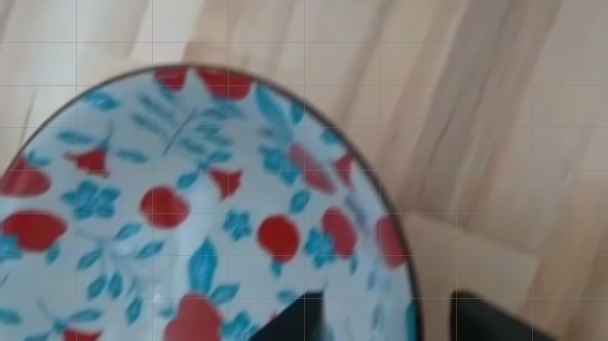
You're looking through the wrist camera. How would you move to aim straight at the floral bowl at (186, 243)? Left by 60 mm, up by 1 mm
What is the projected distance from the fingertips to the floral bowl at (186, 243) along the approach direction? 44 mm
